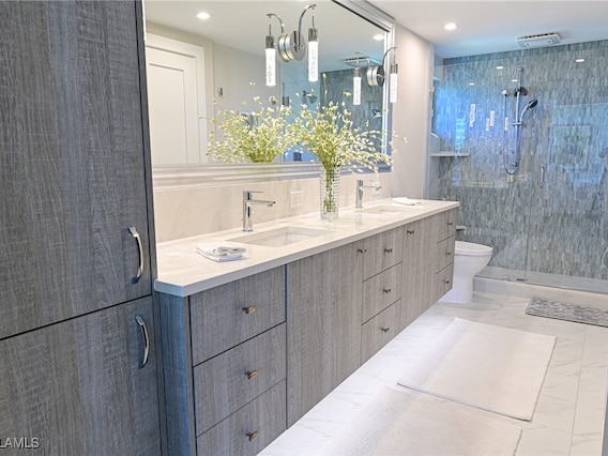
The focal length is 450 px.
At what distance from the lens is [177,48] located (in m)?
1.86

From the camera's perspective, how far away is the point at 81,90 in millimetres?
1064

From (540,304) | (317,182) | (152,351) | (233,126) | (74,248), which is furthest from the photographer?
(540,304)

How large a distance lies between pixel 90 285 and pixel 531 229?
451cm

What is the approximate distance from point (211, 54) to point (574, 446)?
2424 millimetres

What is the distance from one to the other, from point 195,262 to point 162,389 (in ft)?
1.29

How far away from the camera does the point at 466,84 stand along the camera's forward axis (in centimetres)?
463

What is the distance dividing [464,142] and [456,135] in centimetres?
11

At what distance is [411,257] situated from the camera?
2656mm

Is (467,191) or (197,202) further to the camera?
(467,191)

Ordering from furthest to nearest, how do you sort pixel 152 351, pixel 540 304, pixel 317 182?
pixel 540 304, pixel 317 182, pixel 152 351

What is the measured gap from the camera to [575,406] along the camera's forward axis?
7.79 ft

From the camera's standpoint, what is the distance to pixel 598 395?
8.08 feet

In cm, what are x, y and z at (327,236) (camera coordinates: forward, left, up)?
(197, -10, -3)

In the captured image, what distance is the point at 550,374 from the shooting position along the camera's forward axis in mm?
2726

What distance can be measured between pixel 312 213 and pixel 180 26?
4.05 feet

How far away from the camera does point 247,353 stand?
148cm

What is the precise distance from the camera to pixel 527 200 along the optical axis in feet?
15.0

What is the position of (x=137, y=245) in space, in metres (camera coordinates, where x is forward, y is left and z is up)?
(1.22, 0.45, -0.05)

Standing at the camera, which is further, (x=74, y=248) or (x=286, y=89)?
(x=286, y=89)

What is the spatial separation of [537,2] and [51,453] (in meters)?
3.55

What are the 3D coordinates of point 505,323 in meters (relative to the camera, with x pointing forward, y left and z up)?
(3.53, -1.59, -0.75)

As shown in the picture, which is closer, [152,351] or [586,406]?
[152,351]
